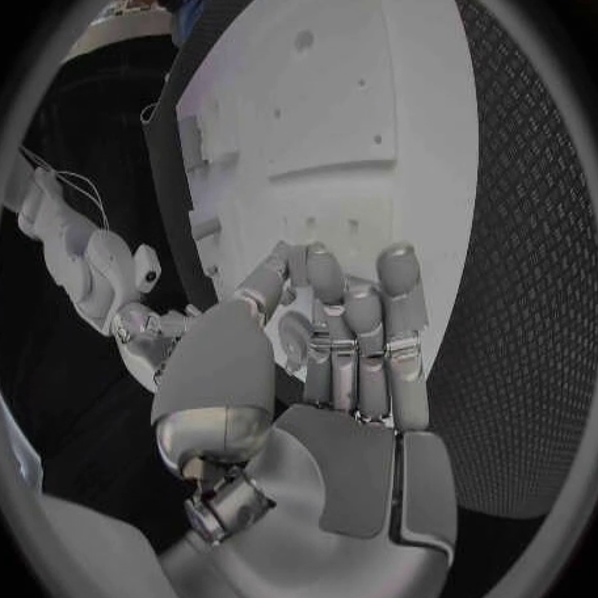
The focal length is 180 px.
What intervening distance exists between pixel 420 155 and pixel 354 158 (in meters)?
0.041

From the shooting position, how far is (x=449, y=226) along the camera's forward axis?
0.280 ft

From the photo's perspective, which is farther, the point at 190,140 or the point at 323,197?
the point at 190,140

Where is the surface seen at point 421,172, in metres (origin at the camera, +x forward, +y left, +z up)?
(0.084, -0.074, 0.062)

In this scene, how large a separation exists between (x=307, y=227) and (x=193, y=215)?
0.244 meters

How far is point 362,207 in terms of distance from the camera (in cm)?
11.1

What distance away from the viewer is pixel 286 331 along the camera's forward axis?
8.35 inches

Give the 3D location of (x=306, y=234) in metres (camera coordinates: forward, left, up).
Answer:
(0.149, -0.006, 0.044)

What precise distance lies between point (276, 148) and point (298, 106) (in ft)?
0.115

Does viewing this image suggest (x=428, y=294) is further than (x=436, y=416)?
No

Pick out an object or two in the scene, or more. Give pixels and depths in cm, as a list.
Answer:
- board (363, 108): 8.4 cm

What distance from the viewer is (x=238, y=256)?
0.751ft

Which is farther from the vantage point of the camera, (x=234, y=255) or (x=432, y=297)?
(x=234, y=255)

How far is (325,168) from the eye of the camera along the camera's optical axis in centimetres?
12.3

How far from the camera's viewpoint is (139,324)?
16.4 cm

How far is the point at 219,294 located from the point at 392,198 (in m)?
0.311

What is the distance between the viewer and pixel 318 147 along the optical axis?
0.367 ft

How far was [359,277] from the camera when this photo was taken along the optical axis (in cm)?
13.2
